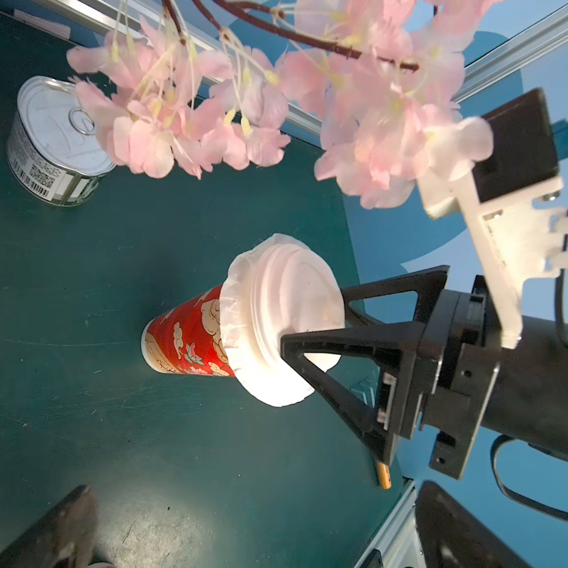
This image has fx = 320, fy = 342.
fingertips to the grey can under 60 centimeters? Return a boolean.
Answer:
True
